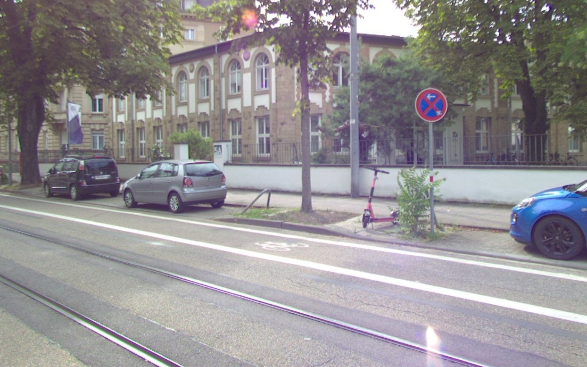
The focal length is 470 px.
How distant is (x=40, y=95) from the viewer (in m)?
22.2

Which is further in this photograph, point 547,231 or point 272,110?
point 272,110

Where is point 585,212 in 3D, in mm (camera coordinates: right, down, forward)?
(3992, 380, 6408)

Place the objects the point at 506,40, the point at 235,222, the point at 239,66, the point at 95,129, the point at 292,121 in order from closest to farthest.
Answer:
1. the point at 235,222
2. the point at 506,40
3. the point at 292,121
4. the point at 239,66
5. the point at 95,129

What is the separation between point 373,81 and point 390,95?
131 cm

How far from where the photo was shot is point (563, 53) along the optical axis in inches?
651

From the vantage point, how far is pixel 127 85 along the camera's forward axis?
19829 mm

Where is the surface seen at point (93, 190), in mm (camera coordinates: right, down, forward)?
(-7346, 219, 17470)

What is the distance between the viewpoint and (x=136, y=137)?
36.2m

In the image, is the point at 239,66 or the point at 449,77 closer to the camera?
the point at 449,77

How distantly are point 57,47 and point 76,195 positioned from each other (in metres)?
7.49

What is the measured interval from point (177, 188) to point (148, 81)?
7.84m

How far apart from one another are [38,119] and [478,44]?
21545 mm

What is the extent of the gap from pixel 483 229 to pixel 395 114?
34.7 ft

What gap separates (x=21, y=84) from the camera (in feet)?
72.6

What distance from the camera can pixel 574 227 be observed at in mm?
6581

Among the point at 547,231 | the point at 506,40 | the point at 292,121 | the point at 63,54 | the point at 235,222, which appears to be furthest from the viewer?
the point at 292,121

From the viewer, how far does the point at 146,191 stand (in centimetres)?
1393

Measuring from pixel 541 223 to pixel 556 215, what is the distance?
0.82 ft

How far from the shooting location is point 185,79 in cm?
3167

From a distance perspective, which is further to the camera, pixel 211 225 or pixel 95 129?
pixel 95 129

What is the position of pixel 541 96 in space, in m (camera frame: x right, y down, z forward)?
(11.04, -3.73, 20.50)

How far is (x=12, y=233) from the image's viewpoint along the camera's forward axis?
966cm
